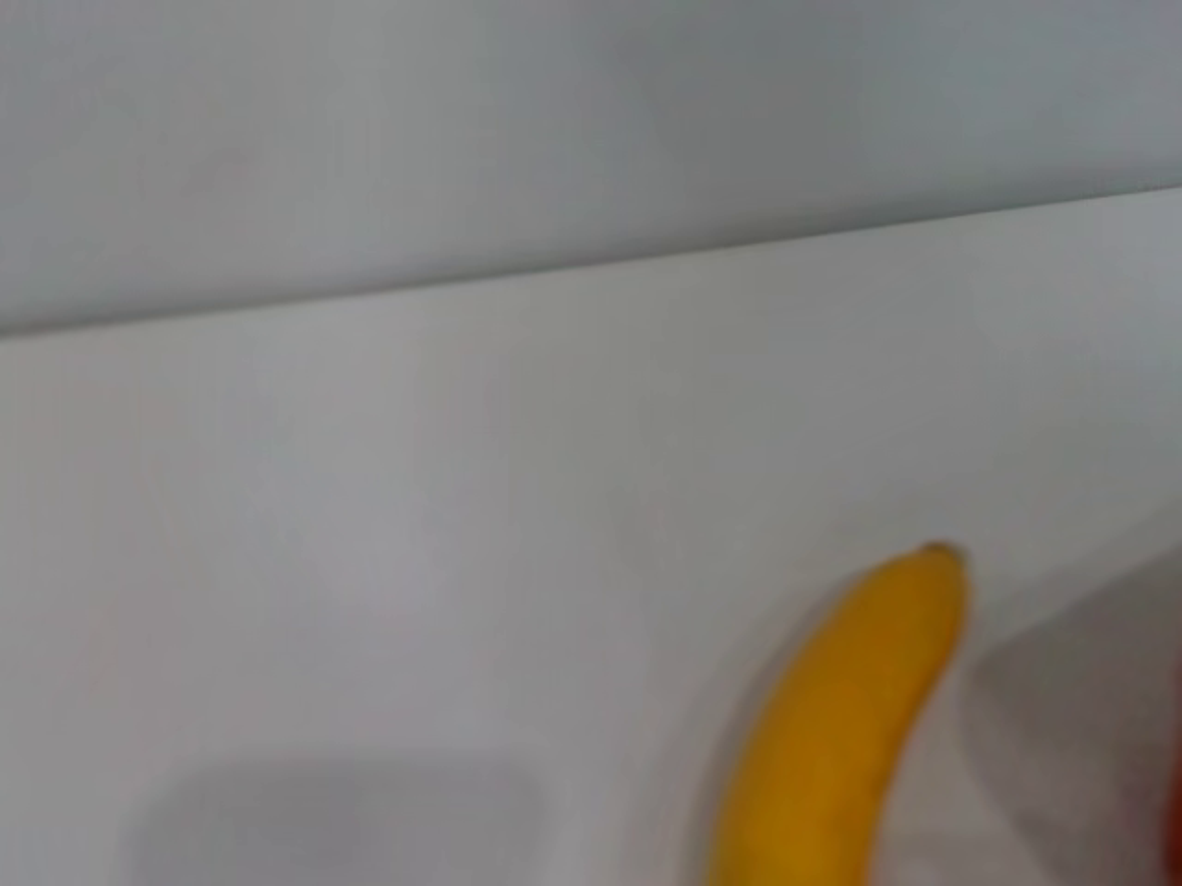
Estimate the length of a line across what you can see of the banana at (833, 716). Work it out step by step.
True size ~ 3.9 cm
Endpoints: (771, 693), (904, 743)
Apparent size = sqrt((904 - 771)**2 + (743 - 693)**2) = 142 px
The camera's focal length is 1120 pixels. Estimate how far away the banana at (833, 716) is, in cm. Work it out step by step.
Depth = focal length * true size / apparent size = 1120 * 3.9 / 142 = 30.8 cm
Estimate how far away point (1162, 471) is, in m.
0.429
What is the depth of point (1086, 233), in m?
0.511
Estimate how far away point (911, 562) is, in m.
0.365
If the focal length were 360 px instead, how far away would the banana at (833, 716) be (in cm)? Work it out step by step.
Depth = focal length * true size / apparent size = 360 * 3.9 / 142 = 9.9 cm
